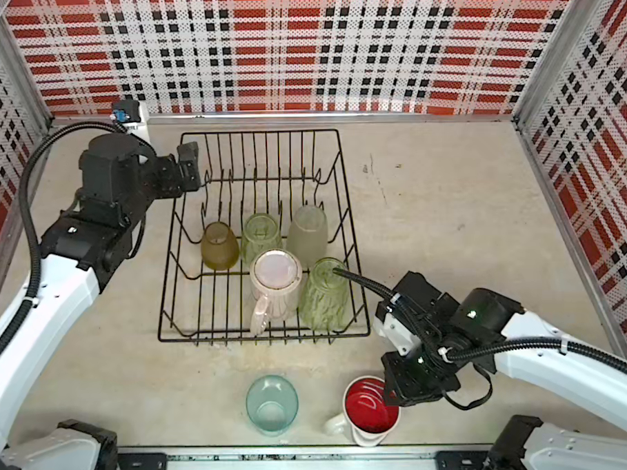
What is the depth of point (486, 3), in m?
1.05
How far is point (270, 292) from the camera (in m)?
0.82
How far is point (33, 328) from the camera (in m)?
0.47
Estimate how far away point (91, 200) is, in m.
0.58
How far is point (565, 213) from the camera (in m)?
1.11
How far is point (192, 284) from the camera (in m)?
0.96
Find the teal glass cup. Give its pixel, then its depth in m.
(272, 402), 0.816 m
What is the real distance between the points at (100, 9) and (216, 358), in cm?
72.7
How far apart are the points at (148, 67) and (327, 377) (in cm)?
77.3
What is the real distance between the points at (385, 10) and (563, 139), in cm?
49.4
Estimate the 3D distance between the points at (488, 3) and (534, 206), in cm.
43.7
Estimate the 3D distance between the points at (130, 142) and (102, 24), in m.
0.59
